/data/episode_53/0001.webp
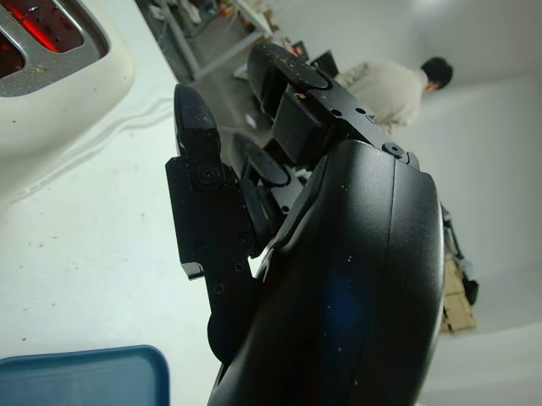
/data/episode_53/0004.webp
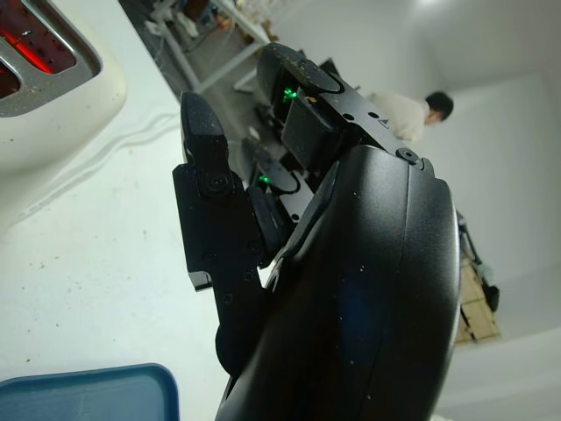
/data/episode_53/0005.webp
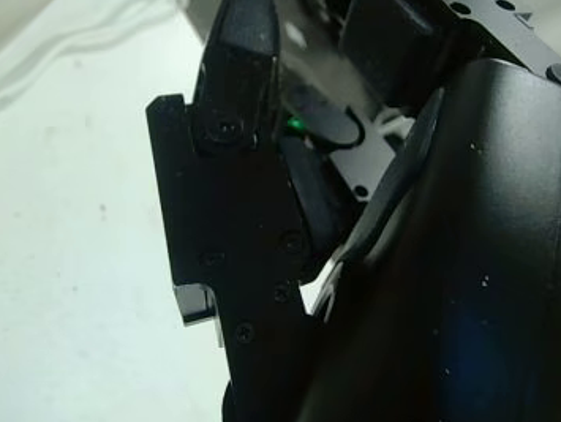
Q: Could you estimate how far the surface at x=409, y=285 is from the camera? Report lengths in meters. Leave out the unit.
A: 0.06
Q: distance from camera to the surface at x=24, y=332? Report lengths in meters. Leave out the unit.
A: 0.27
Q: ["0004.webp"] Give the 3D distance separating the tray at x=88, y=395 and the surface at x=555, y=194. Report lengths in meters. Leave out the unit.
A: 4.52
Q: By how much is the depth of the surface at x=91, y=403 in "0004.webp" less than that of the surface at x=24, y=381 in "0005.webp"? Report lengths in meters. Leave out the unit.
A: 0.06
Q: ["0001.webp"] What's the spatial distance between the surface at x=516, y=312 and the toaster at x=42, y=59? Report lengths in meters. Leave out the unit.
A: 4.69
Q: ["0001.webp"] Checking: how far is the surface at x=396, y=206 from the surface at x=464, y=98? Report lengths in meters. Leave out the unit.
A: 3.98
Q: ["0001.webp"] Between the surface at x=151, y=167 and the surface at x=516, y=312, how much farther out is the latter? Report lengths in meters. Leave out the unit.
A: 2.73
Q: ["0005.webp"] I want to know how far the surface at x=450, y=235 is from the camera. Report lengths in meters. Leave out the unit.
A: 0.06
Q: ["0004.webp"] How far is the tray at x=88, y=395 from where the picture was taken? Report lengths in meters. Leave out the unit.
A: 0.20
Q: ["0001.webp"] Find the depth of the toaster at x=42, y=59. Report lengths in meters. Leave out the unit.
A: 0.10
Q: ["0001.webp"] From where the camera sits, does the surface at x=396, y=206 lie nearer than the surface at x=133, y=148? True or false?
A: True
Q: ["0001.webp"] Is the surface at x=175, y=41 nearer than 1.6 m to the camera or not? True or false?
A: False
